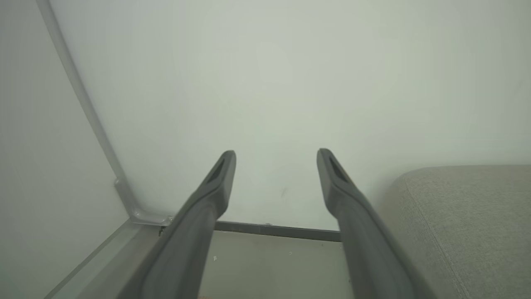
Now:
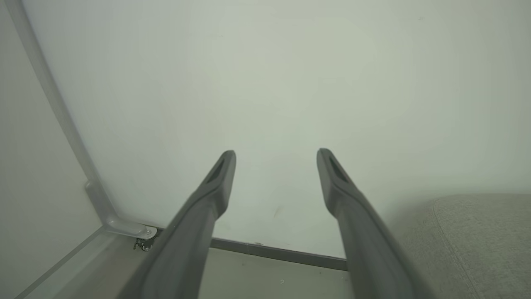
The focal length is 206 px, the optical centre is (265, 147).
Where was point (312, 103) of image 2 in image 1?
[309, 101]
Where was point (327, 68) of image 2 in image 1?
[319, 73]
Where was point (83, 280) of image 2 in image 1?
[116, 266]
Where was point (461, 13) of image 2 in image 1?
[417, 28]
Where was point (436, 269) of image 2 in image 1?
[406, 219]
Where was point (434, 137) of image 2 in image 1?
[405, 123]
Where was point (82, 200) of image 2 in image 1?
[112, 195]
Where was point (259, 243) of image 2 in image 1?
[268, 223]
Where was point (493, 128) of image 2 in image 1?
[450, 113]
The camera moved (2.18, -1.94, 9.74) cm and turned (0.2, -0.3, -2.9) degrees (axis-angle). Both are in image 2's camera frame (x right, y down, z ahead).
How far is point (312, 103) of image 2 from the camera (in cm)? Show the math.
Same point in image 1: (309, 101)
Lens distortion: small
With the camera's turn undone = (309, 101) rotated by (-0.2, 0.3, 2.9) degrees = (312, 104)
Parallax in y = 104 − 103 = 1 px, too small to triangulate
Depth by eye ≈ 37.7 cm
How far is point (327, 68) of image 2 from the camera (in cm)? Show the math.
Same point in image 1: (319, 73)
Lens distortion: small
With the camera's turn undone = (319, 73) rotated by (-0.2, 0.3, 2.9) degrees = (324, 77)
Parallax in y = 77 − 68 = 9 px, too small to triangulate
Depth by eye ≈ 34.4 cm
